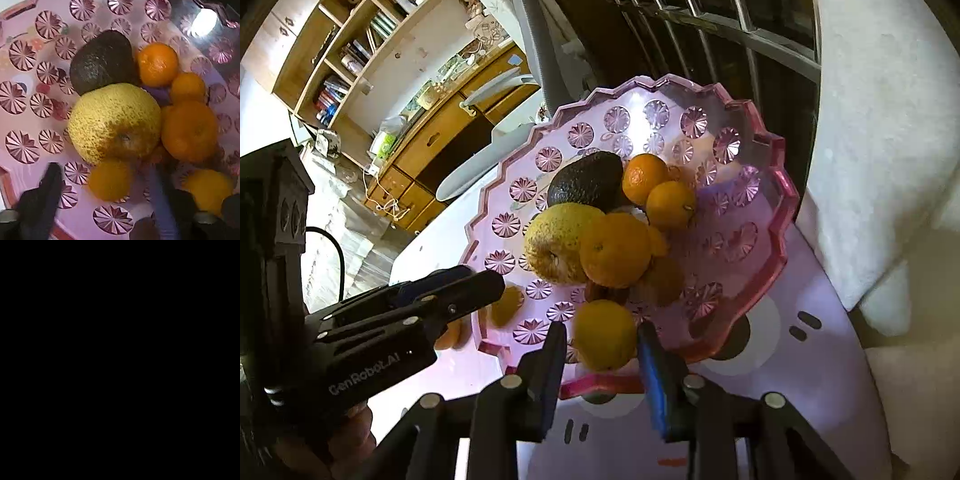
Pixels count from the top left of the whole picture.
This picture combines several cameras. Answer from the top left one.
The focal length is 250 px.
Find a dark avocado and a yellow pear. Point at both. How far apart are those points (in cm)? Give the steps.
Dark avocado: at (101, 60), depth ≈ 20.3 cm
Yellow pear: at (111, 119), depth ≈ 16.5 cm
Gap in the image plane ≈ 4.7 cm
Depth gap = 20.3 − 16.5 = 3.8 cm
Straight-line distance = √(gap in the image plane² + depth gap²) = √(4.7² + 3.8²) = 6.0 cm
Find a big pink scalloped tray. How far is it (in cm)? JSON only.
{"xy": [7, 59], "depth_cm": 19.4}
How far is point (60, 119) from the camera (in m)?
0.220
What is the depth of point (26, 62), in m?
0.211
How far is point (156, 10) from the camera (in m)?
0.258
